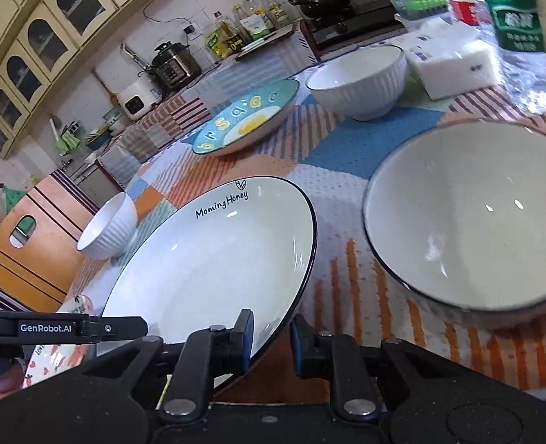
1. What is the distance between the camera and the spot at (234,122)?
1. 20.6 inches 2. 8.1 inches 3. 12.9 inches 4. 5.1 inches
1
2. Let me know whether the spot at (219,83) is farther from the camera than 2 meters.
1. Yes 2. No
2
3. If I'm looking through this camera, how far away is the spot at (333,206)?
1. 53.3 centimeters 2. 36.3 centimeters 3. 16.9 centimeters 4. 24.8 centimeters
4
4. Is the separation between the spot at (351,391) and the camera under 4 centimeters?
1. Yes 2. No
2
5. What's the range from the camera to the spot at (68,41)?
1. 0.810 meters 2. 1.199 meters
2
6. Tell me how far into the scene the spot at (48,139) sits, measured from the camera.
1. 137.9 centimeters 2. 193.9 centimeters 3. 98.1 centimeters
2
